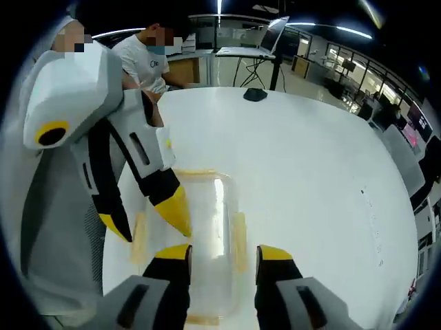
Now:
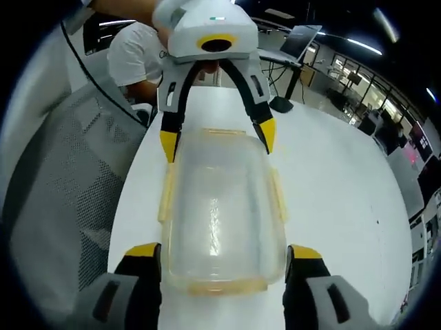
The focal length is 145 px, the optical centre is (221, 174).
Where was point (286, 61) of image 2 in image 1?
[261, 55]
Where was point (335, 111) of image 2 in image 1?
[333, 100]
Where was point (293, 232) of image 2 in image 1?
[251, 192]
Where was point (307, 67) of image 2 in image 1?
[302, 59]
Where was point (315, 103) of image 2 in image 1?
[312, 94]
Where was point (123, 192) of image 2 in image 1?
[123, 171]
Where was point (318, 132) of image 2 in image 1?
[291, 114]
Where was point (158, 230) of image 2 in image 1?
hidden
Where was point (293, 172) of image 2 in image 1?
[255, 147]
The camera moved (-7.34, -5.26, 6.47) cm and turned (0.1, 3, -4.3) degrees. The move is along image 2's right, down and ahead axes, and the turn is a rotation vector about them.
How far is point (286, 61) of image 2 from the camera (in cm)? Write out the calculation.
In image 1: (261, 55)
Lens distortion: too large to triangulate
Depth ≈ 40.8 cm
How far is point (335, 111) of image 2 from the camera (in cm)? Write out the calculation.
In image 1: (333, 100)
Lens distortion: too large to triangulate
Depth ≈ 277.0 cm
